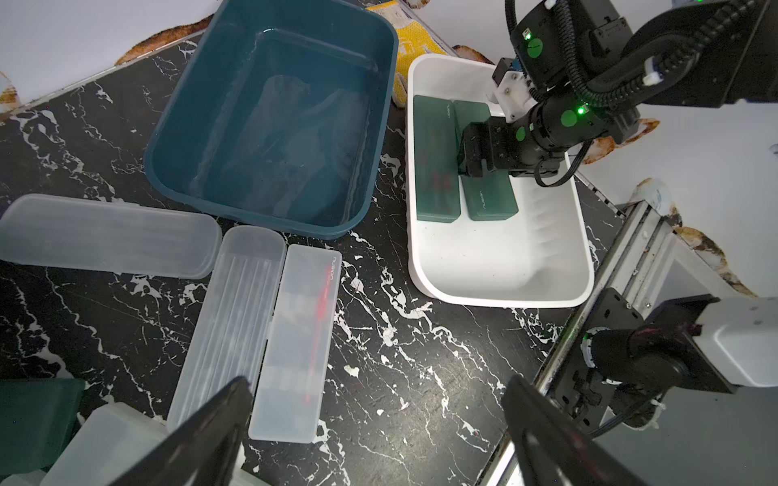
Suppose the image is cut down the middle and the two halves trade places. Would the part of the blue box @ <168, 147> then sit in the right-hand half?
yes
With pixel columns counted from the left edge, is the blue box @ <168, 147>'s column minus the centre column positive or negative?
negative
